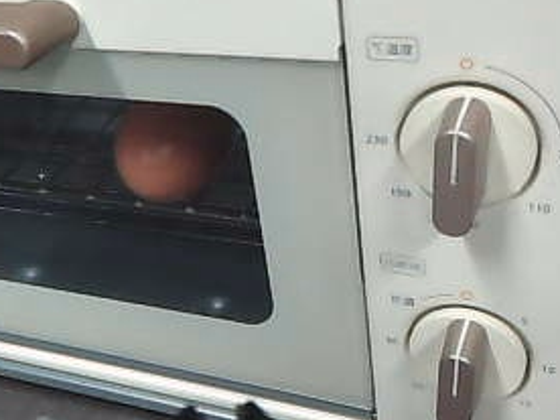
How far back from the lens is the spot at (469, 147) in meters?
roughly 0.23 m
Nearer to camera: the spot at (29, 57), or the spot at (264, 358)?
the spot at (29, 57)
What's the camera depth reading for the spot at (193, 57) in meters?
roughly 0.26 m
